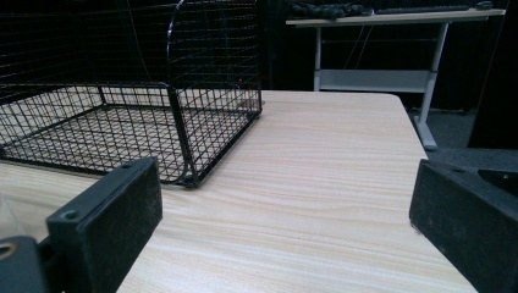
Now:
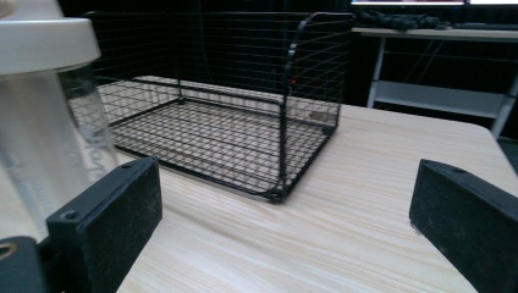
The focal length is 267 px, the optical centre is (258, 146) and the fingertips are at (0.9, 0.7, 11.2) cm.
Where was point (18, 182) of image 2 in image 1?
out of view
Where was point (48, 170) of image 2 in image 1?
out of view
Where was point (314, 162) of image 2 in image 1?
[235, 146]
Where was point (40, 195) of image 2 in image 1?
out of view
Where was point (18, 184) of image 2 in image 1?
out of view
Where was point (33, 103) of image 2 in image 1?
out of view
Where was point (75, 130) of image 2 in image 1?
out of view
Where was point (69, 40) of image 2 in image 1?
out of view
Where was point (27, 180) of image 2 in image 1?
out of view
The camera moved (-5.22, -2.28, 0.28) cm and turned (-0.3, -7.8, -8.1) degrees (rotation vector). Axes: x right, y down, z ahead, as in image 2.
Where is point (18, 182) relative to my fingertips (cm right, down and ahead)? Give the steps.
In image 1: out of view, so can't triangulate
Depth ≈ 13.7 cm
Right of the camera ≈ -12.5 cm
Down from the camera ≈ 1.9 cm
From the fingertips = (right, down, depth) − fingertips = (-12.5, 1.9, 13.7) − (0.9, 0.7, 11.2) = (-13.4, 1.2, 2.5) cm
Would closing now pinch that exact spot? no
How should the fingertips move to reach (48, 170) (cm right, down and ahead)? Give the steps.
In image 1: out of view, so can't triangulate
Depth ≈ 13.7 cm
Right of the camera = (x − centre x) × depth ÷ focal length = (48 − 258) × 13.7 ÷ 267 = -10.8 cm
Down from the camera = (y − centre y) × depth ÷ focal length = (170 − 146) × 13.7 ÷ 267 = 1.2 cm
From the fingertips = (right, down, depth) − fingertips = (-10.8, 1.2, 13.7) − (0.9, 0.7, 11.2) = (-11.7, 0.5, 2.5) cm
Would closing now pinch that exact spot? no
